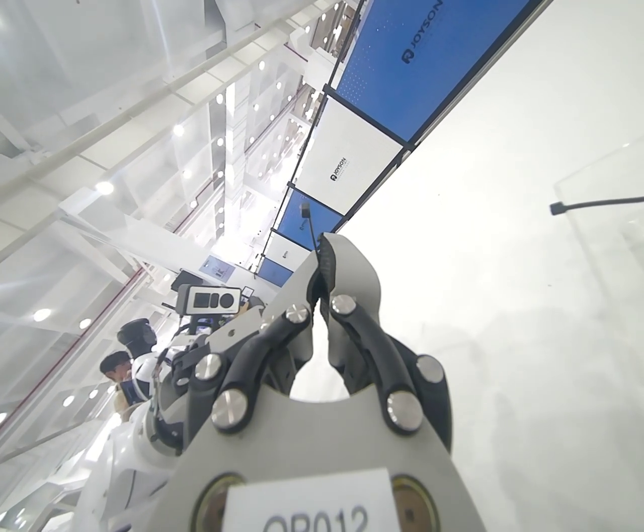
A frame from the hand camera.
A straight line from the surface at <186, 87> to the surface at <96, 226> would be 4.23 meters long.
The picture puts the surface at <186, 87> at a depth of 6.02 meters.
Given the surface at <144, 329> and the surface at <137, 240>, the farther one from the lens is the surface at <137, 240>.
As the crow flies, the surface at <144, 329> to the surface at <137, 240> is 5.13 meters.
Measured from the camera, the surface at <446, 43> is 1.72 meters away.
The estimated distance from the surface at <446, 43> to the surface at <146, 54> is 7.04 meters.
